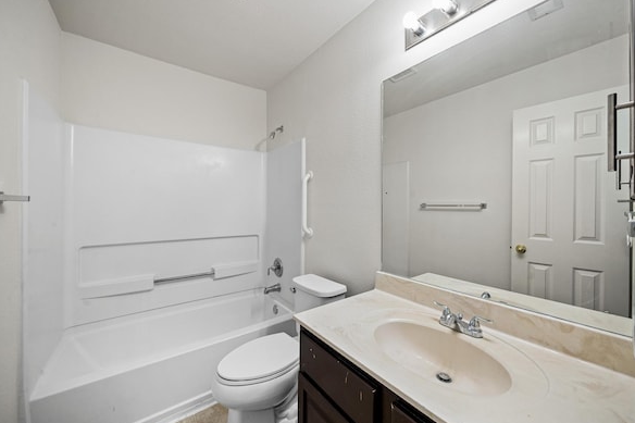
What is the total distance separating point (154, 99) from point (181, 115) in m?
0.21

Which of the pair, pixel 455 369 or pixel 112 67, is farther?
pixel 112 67

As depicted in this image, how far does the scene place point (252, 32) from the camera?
1697 mm

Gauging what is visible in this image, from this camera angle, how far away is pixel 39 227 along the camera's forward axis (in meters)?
1.38

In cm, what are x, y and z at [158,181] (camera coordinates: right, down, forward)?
(-129, -25, 206)

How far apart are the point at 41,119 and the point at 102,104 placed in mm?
617

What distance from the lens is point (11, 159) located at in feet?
3.66

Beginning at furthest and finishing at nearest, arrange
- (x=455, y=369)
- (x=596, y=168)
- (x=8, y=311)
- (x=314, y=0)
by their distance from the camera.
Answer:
(x=314, y=0)
(x=8, y=311)
(x=455, y=369)
(x=596, y=168)

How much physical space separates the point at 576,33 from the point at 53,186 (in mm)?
2610

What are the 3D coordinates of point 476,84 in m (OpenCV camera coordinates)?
(0.66, -0.53, 1.00)

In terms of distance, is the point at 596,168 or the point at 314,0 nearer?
the point at 596,168

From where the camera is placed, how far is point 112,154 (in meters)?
1.89

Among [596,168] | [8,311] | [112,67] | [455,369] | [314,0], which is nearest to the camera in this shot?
[596,168]

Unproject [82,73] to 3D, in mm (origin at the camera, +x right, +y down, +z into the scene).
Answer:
(-1672, -985, 1829)

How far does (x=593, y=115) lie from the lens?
28.6 inches

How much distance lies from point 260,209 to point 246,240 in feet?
1.13

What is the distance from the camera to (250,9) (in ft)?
4.92

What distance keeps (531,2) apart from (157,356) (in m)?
2.47

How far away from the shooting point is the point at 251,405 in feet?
3.91

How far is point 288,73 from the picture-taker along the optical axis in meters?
2.19

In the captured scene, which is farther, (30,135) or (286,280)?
(286,280)

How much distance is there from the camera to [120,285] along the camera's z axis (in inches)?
75.5

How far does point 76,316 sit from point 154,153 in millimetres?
1270
